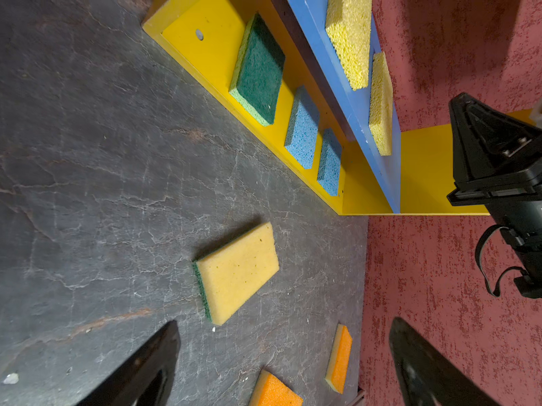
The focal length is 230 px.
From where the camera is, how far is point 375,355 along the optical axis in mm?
718

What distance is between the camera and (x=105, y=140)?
19.1 cm

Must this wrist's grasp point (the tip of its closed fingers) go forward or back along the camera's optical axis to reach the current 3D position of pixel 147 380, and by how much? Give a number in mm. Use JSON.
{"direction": "back", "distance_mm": 18}

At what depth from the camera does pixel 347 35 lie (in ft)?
0.624

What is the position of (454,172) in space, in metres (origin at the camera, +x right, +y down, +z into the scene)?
(0.195, -0.030, 0.231)

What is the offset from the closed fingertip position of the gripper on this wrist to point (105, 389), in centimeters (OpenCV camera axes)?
(-5.0, -0.3, -2.9)

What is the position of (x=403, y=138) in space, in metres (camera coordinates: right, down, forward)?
(0.327, -0.148, 0.539)

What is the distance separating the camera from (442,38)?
442 millimetres

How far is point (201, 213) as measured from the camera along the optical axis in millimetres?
260

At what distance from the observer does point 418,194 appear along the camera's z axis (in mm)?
481

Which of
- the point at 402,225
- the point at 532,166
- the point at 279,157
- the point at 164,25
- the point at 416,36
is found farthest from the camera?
the point at 402,225

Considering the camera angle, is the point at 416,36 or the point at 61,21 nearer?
the point at 61,21

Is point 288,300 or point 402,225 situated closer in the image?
point 288,300

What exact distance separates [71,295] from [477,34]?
0.703m

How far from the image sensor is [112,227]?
0.632 feet

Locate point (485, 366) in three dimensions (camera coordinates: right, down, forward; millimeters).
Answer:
(567, 404, 570)

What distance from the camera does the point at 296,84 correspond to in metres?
0.402

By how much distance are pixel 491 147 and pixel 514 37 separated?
405 mm

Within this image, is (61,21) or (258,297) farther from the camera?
(258,297)

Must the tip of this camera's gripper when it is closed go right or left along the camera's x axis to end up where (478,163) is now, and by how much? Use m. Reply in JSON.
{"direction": "right", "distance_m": 0.192}

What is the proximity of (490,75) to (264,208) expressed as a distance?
590mm

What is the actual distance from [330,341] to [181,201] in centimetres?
47.3

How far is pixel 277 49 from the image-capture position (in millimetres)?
328

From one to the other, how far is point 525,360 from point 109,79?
3.144 feet

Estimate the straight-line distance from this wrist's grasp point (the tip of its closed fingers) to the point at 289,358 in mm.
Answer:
352

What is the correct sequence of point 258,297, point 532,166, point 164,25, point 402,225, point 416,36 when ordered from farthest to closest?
1. point 402,225
2. point 416,36
3. point 258,297
4. point 164,25
5. point 532,166

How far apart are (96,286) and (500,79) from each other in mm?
789
